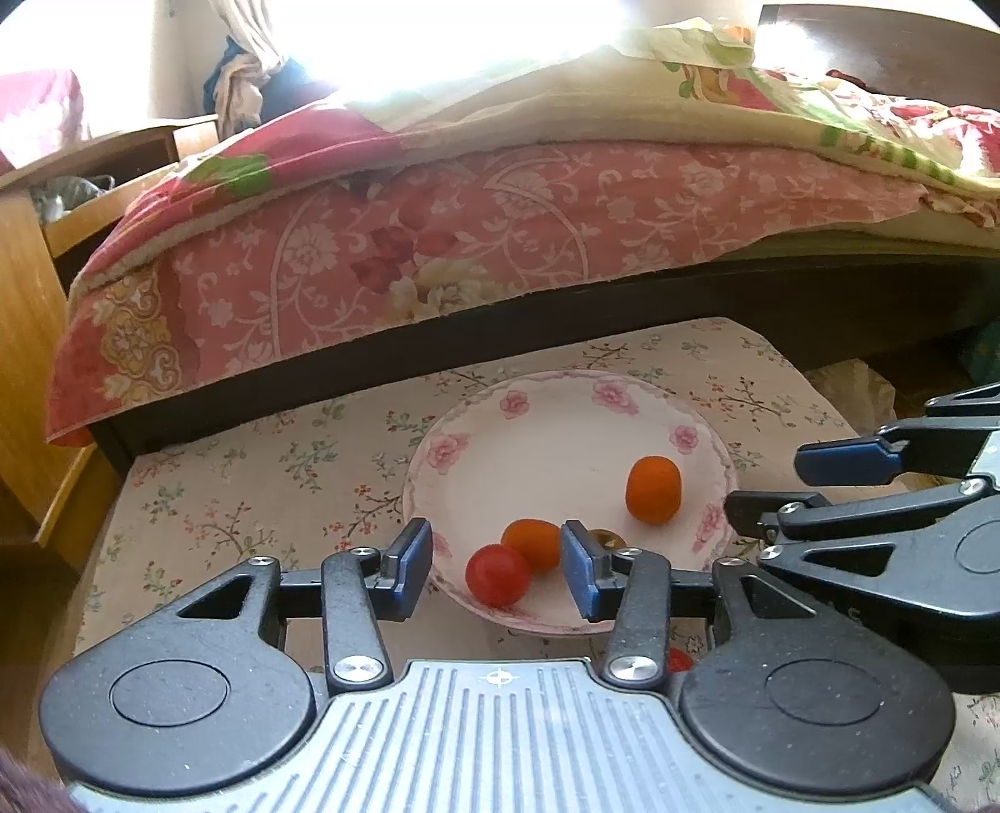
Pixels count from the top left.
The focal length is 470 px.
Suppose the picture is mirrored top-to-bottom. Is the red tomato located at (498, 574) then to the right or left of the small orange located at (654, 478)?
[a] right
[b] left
b
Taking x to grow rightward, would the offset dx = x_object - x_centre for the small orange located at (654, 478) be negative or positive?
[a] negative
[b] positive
b
